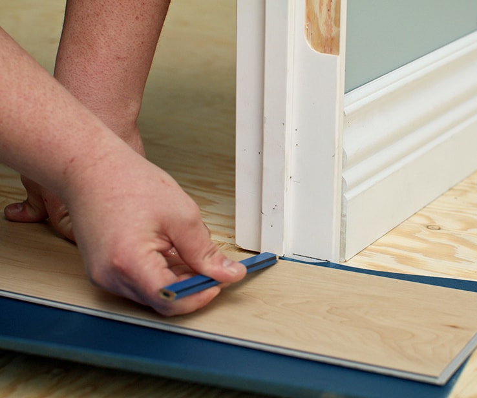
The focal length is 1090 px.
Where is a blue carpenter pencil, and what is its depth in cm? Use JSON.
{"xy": [209, 282], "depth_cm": 104.6}
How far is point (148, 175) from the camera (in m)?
1.034
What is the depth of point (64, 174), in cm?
102.2
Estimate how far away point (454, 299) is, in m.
1.116
